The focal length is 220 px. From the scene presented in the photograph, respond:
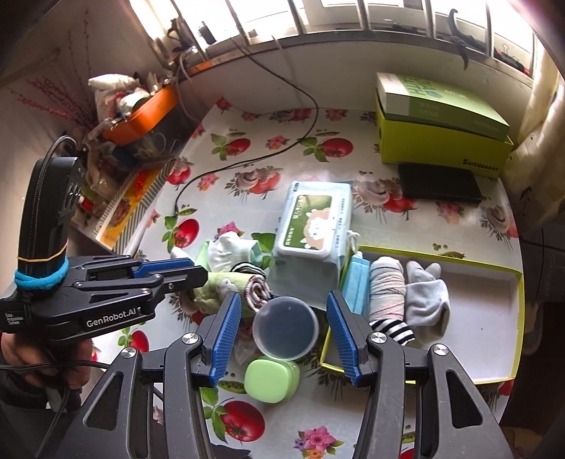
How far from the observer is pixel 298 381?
219mm

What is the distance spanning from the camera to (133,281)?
0.123 m

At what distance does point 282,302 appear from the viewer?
23.0cm

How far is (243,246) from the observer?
0.302 meters

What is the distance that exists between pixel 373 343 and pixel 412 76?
50.7 centimetres

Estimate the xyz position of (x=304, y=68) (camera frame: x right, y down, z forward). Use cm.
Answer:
(5.2, -39.8, 38.8)

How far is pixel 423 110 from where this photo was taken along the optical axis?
236 millimetres

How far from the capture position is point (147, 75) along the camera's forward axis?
0.430 meters

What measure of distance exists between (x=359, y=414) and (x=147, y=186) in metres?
0.745

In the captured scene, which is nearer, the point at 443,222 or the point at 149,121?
the point at 443,222

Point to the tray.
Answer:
[494, 380]

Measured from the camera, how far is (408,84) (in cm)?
25.2

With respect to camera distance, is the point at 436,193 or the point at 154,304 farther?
the point at 436,193

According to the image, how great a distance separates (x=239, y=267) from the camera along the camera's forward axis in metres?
0.286

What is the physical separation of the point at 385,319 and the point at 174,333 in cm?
32.1

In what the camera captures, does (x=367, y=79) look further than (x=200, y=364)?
Yes

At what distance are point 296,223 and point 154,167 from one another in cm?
60.0

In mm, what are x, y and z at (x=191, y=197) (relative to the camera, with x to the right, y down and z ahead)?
(-207, -98, 462)
